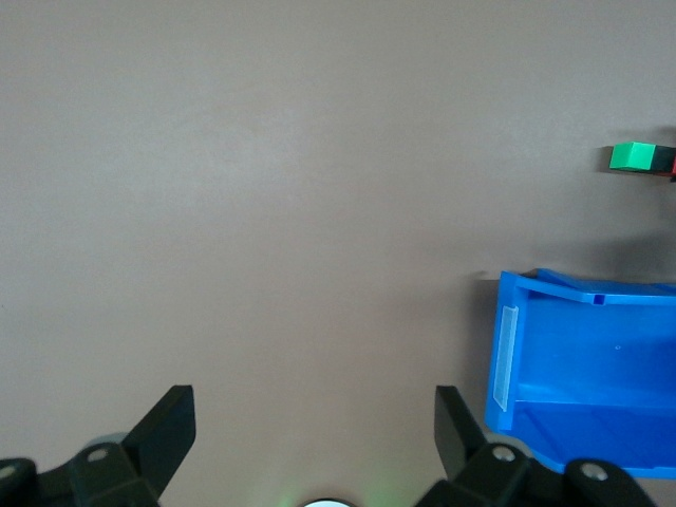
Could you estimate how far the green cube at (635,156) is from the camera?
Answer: 21.4 inches
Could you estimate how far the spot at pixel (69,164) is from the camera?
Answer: 24.4 inches
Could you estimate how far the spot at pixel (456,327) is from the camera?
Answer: 25.5 inches
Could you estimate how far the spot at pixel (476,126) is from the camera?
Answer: 23.4 inches
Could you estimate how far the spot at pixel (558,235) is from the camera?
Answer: 24.3 inches
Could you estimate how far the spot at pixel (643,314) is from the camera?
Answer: 24.9 inches
